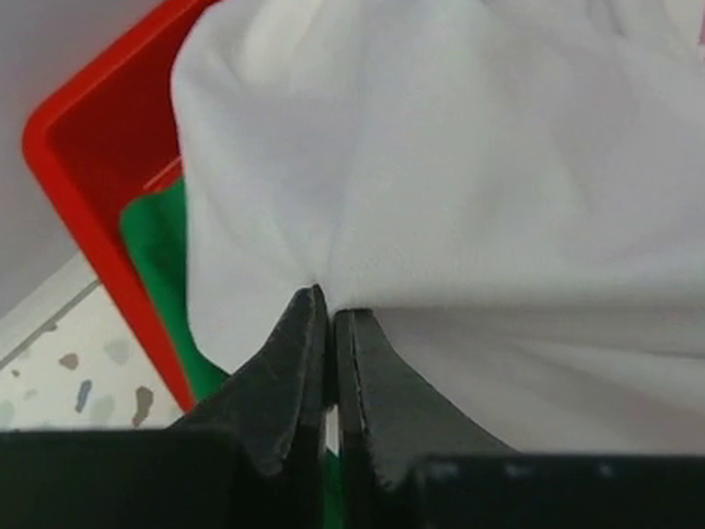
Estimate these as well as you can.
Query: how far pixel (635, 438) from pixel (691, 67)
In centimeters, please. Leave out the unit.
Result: 10.1
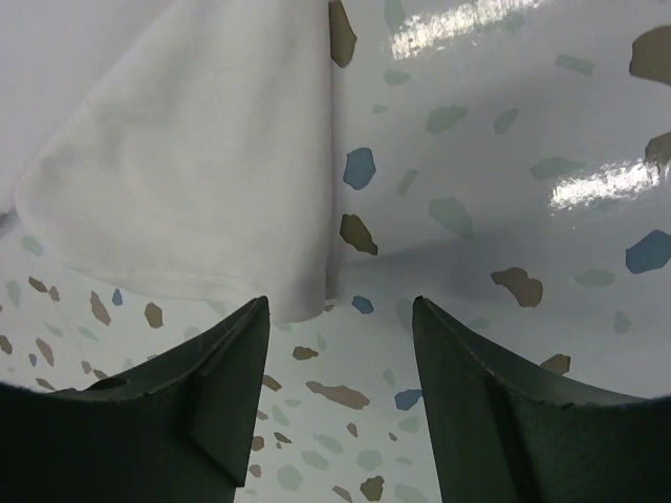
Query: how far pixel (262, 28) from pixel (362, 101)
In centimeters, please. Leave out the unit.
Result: 4.4
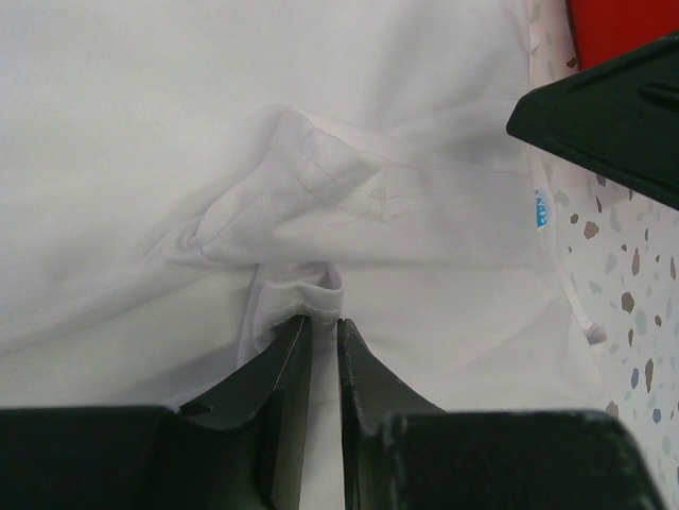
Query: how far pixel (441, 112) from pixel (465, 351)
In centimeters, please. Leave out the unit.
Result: 11.4
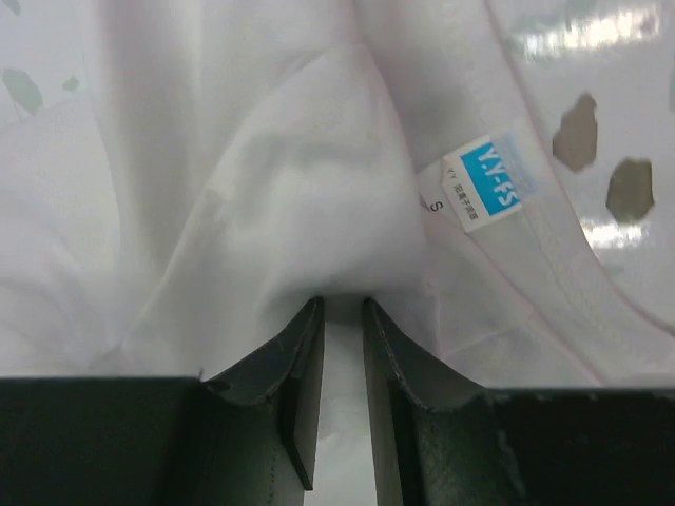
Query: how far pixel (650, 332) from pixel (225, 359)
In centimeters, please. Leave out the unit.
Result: 15.7
